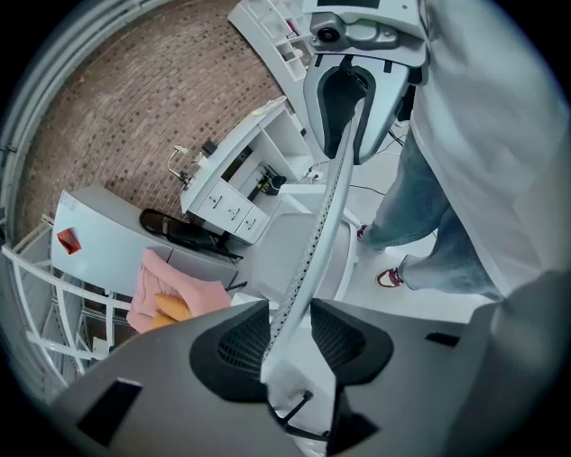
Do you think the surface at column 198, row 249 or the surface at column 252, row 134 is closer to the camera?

the surface at column 252, row 134

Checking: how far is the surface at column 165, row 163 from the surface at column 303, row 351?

about 191.7 centimetres

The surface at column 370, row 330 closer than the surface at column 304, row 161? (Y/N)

Y

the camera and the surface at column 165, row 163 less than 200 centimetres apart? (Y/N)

Y

